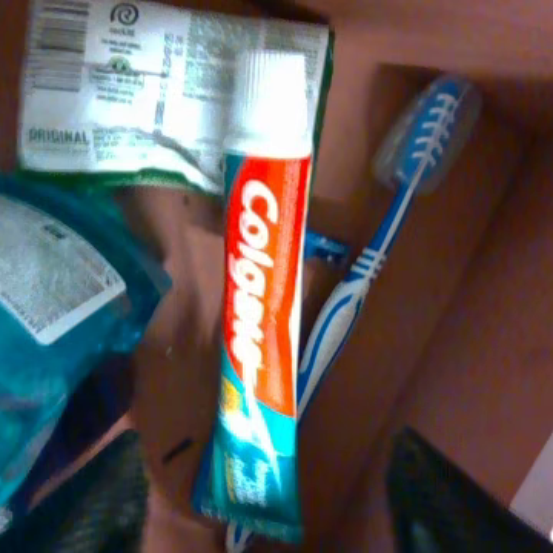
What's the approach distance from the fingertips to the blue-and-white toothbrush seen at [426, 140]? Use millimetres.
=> 84 mm
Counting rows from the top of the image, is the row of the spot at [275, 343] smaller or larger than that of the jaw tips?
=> smaller
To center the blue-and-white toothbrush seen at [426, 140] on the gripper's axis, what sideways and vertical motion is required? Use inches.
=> right by 1.9 in / up by 1.7 in
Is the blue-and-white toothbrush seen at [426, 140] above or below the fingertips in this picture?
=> above
